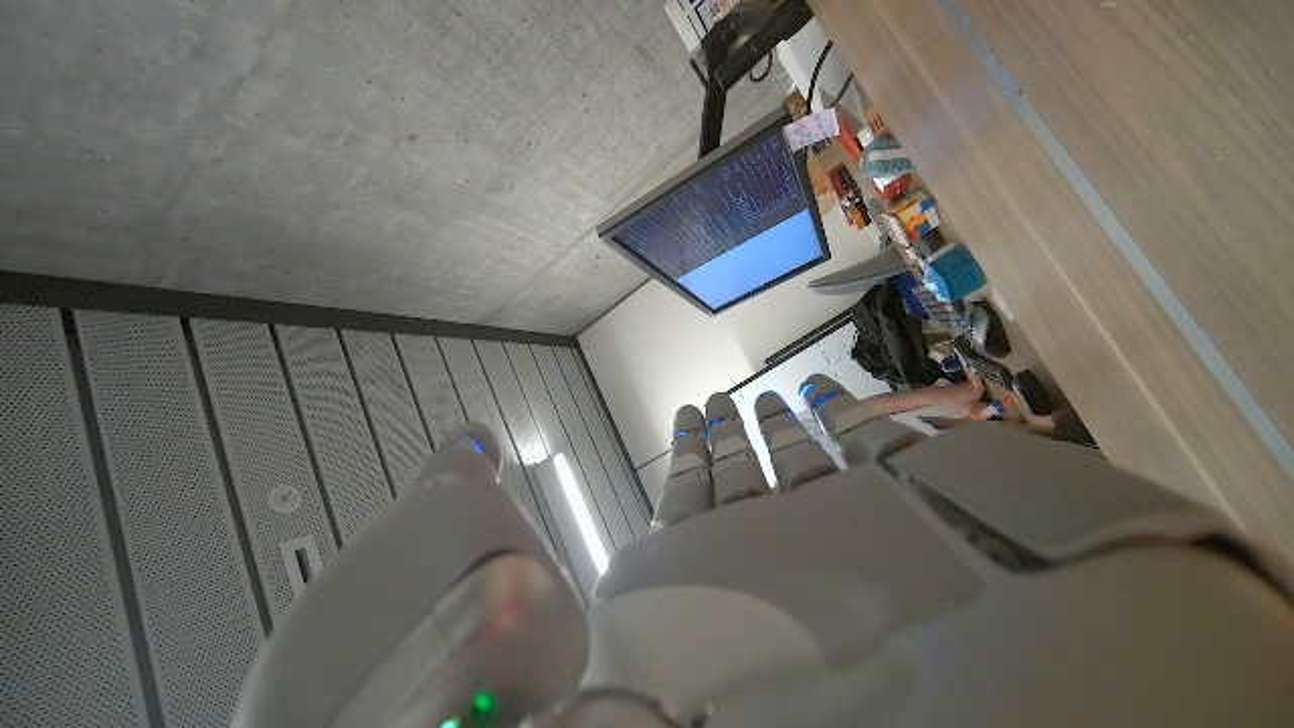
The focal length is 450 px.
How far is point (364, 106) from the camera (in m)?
1.066
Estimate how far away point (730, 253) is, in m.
1.043
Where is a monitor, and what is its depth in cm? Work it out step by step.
Pixel: (720, 231)
Edges: (656, 278), (807, 181)
Span in the image = sqrt((807 - 656)^2 + (278 - 181)^2) = 179 px
Physical span ≈ 36.3 cm
Distance from the camera = focal length * physical span / span in the image = 450 * 36.3 / 179 = 91.3 cm
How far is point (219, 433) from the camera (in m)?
1.182
